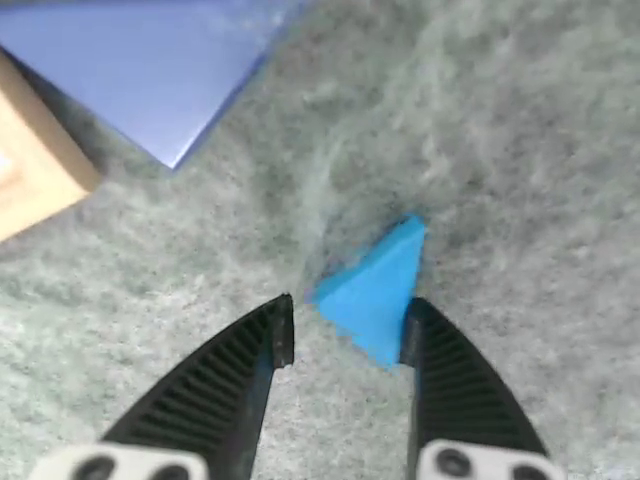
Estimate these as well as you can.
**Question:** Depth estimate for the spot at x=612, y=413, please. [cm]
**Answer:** Close to 14.1 cm.

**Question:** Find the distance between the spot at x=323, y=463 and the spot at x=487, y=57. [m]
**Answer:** Close to 0.141 m.

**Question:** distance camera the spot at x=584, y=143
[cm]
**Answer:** 9.8 cm from the camera.

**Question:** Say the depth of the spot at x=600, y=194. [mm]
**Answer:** It's roughly 104 mm from the lens.

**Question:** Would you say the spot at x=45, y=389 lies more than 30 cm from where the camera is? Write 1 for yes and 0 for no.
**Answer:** 0

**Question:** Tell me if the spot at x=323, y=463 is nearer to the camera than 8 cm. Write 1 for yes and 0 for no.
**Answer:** 0

